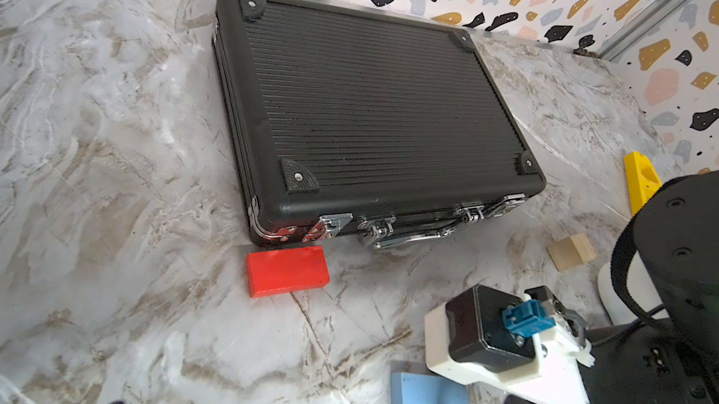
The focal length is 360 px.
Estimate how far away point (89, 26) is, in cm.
31.4
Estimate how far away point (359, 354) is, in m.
0.282
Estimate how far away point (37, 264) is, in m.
0.229
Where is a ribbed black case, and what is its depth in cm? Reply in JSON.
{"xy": [381, 148], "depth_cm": 29.4}
